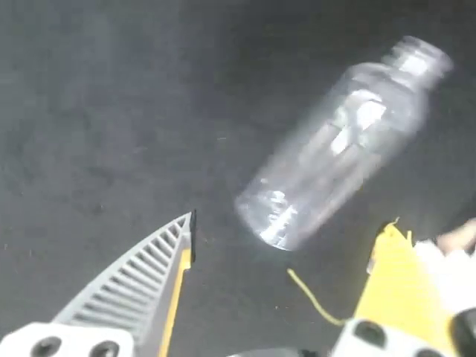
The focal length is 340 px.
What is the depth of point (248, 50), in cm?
15.6
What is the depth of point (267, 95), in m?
0.167
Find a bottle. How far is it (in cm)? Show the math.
Pixel: (370, 113)
Edges: (259, 236), (432, 45)
Apparent size = sqrt((432 - 259)^2 + (236 - 45)^2) = 258 px
True size: about 13.5 cm
Depth = focal length * true size / apparent size = 340 * 13.5 / 258 = 17.8 cm
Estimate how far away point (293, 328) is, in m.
0.251
